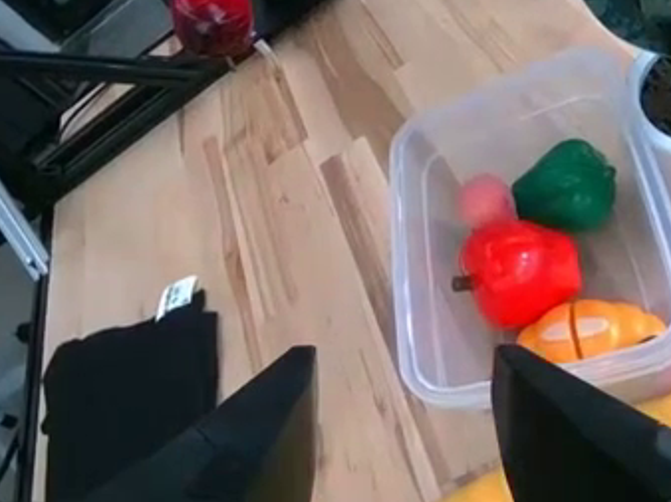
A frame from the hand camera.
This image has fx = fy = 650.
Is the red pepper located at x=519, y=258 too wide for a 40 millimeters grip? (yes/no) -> yes
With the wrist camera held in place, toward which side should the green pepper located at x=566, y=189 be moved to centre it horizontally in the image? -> left
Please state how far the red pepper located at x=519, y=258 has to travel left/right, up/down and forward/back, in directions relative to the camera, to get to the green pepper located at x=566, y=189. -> right by 30 millimeters, up by 37 millimeters and forward by 20 millimeters
